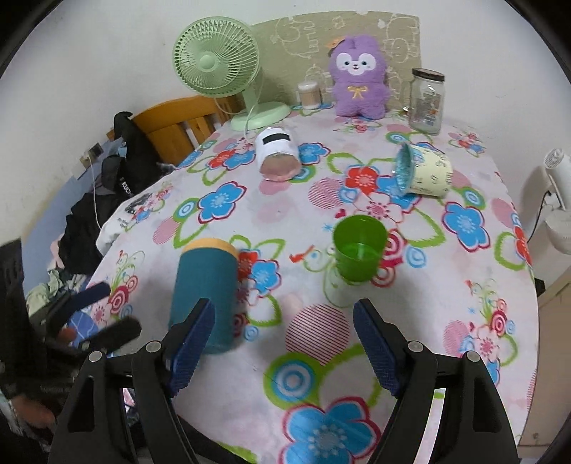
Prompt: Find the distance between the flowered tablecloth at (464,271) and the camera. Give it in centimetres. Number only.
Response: 18.3

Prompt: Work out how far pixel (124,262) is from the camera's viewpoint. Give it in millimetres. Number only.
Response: 313

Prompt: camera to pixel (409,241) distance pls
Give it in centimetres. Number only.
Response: 22.4

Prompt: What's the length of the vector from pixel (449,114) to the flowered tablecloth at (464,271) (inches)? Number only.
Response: 19.4

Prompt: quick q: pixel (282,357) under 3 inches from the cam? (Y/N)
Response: N

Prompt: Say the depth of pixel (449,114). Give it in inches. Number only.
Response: 15.1

